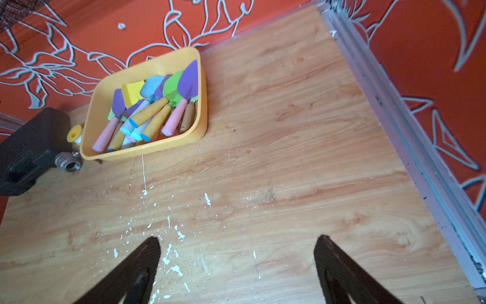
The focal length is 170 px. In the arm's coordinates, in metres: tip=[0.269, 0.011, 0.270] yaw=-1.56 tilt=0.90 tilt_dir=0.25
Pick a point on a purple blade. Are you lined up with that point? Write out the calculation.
Purple blade: at (188, 81)
Spot straight below the gripper: (277, 232)
Error right in the image ≈ -0.203 m
Error up in the image ≈ 0.344 m
Image right, in the arm's axes = (cos(yaw), sin(yaw)) = (cos(-1.56), sin(-1.56)) = (0.011, -1.000)
Image up, in the arm's axes = (-sin(yaw), cos(yaw)) = (1.000, 0.011)
Move = error right × image right + error up × image up = -0.203 × (0.011, -1.000) + 0.344 × (1.000, 0.011) = (0.342, 0.207) m
New position = tip + move = (0.269, 0.011) + (0.342, 0.207) = (0.611, 0.218) m
Distance to move = √(0.342² + 0.207²) = 0.400 m
Lined up (within 0.02 m)? 0.400 ≥ 0.02, so no
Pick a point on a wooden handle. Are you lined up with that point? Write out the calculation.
Wooden handle: at (142, 116)
Spot straight below the gripper: (277, 232)
Error right in the image ≈ -0.283 m
Error up in the image ≈ 0.228 m
Image right, in the arm's axes = (cos(yaw), sin(yaw)) = (cos(-1.56), sin(-1.56)) = (0.011, -1.000)
Image up, in the arm's axes = (-sin(yaw), cos(yaw)) = (1.000, 0.011)
Move = error right × image right + error up × image up = -0.283 × (0.011, -1.000) + 0.228 × (1.000, 0.011) = (0.225, 0.286) m
New position = tip + move = (0.269, 0.011) + (0.225, 0.286) = (0.494, 0.297) m
Distance to move = √(0.225² + 0.286²) = 0.364 m
Lined up (within 0.02 m)? 0.364 ≥ 0.02, so no
